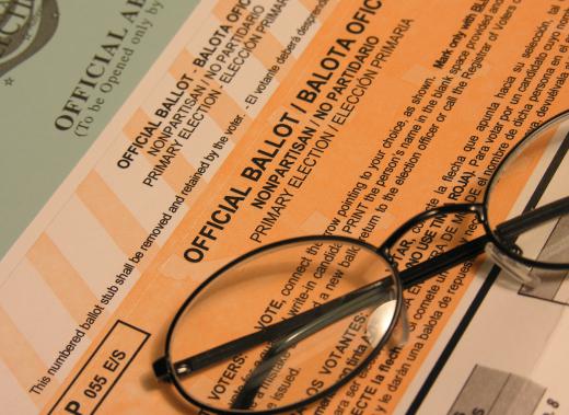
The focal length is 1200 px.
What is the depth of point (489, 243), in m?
0.220
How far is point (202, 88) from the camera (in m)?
0.249
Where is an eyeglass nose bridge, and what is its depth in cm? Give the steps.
Location: (429, 216)
Opposite edges: (376, 250), (480, 203)
Apparent size = sqrt((480 - 376)^2 + (250 - 203)^2) = 114 px
Actual size ≈ 2.1 cm
Depth = focal length * actual size / apparent size = 1200 * 2.1 / 114 = 22.1 cm
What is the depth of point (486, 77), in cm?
24.2
